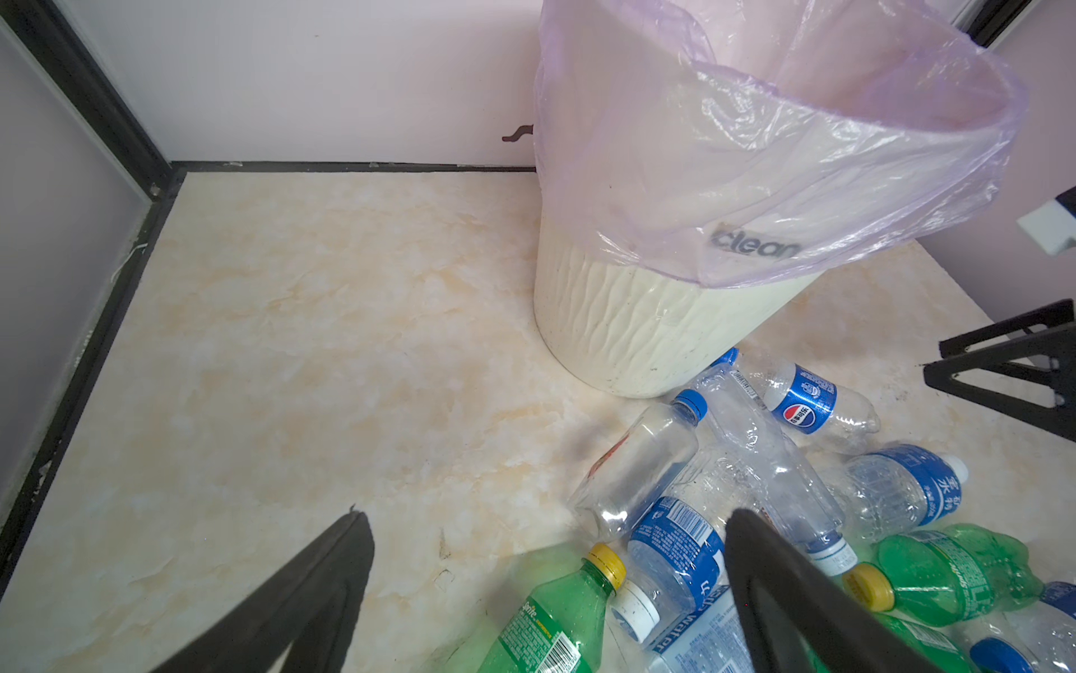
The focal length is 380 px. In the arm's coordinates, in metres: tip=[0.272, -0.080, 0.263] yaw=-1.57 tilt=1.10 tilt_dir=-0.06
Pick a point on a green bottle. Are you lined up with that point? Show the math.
Green bottle: at (553, 617)
Where the gripper would land if it went straight down: (500, 591)
Error right in the image: about 0.034 m
Error up in the image: about -0.016 m
Image right, in the arm's axes = (cos(yaw), sin(yaw)) = (cos(-1.57), sin(-1.57)) = (0.001, -1.000)
Image up, in the arm's axes = (-sin(yaw), cos(yaw)) = (1.000, 0.001)
Move = error right * image right + error up * image up = 0.034 * (0.001, -1.000) + (-0.016) * (1.000, 0.001) = (-0.016, -0.034) m
New position = tip + move = (0.272, -0.080) + (-0.016, -0.034) = (0.256, -0.114) m
Length of the move = sqrt((-0.016)^2 + (-0.034)^2) = 0.038 m
Lined up (within 0.02 m)? 0.038 >= 0.02, so no
